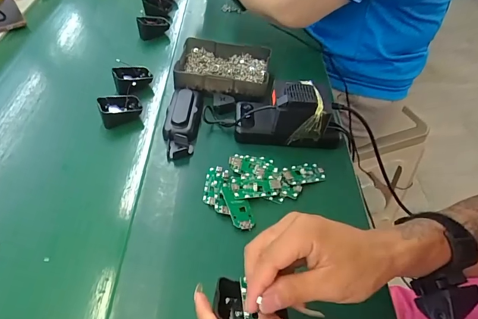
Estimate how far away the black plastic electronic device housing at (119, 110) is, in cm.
55.0
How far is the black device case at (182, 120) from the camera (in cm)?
52.9
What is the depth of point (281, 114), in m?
0.459
